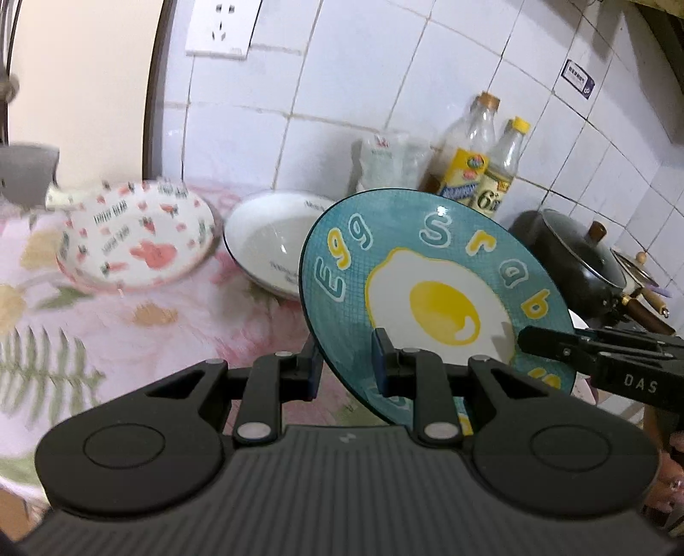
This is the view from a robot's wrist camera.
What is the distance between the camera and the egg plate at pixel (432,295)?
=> 21.0 centimeters
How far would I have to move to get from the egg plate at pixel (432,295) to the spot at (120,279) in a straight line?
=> 31.0 centimeters
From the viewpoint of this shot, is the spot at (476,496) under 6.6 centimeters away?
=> yep
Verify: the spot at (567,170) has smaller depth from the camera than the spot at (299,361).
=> nope
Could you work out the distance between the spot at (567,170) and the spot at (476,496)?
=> 81.2 centimeters
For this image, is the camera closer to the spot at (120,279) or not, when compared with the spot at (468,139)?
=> yep
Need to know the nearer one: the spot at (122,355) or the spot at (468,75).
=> the spot at (122,355)
